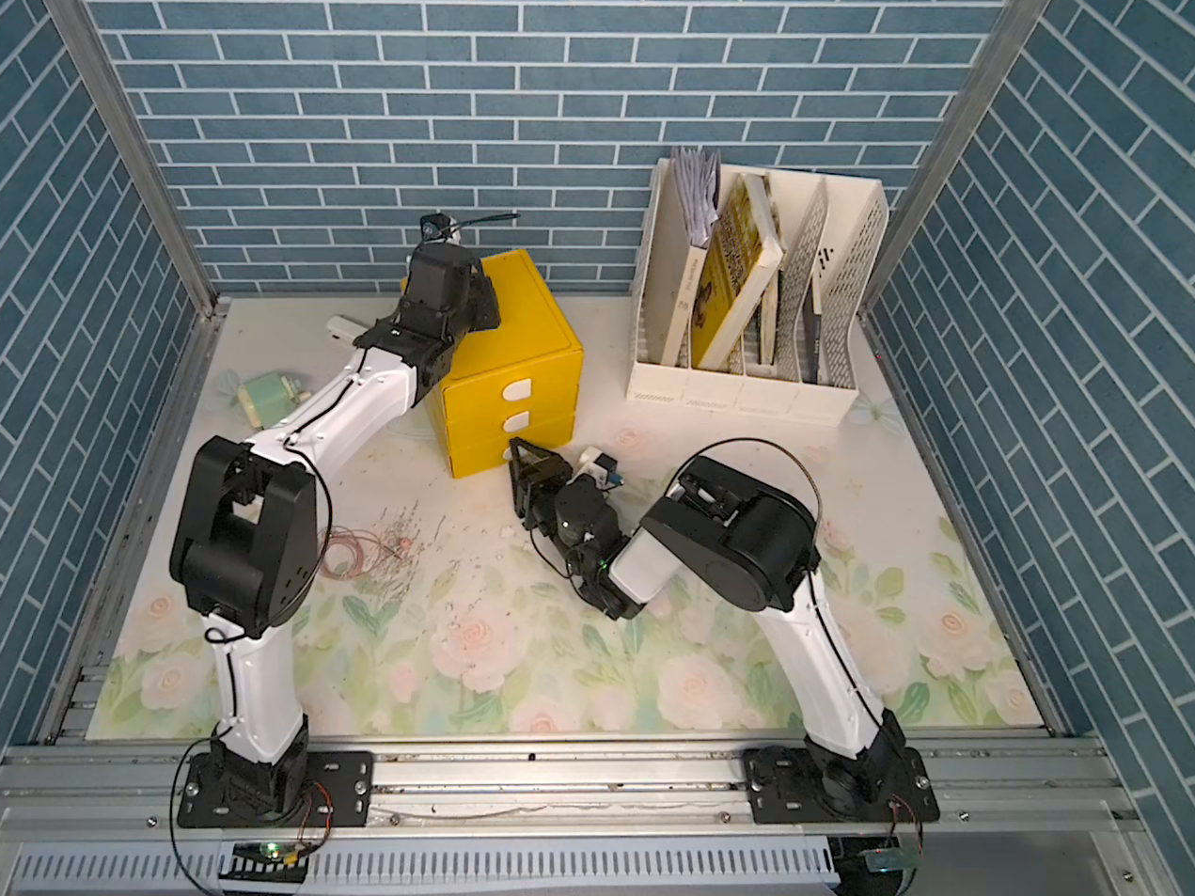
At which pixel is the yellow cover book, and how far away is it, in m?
(742, 253), 0.979 m
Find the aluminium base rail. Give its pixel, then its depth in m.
(55, 825), 0.734 m
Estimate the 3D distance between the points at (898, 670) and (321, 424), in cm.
75.5
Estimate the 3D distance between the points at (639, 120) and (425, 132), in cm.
31.6
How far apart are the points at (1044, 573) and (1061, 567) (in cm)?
3.5
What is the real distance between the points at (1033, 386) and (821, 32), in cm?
53.3
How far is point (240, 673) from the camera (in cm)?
56.7
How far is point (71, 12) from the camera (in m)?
0.862
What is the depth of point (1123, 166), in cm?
74.4
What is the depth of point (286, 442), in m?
0.538
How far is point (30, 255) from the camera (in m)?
0.815
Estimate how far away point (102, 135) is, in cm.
97.2
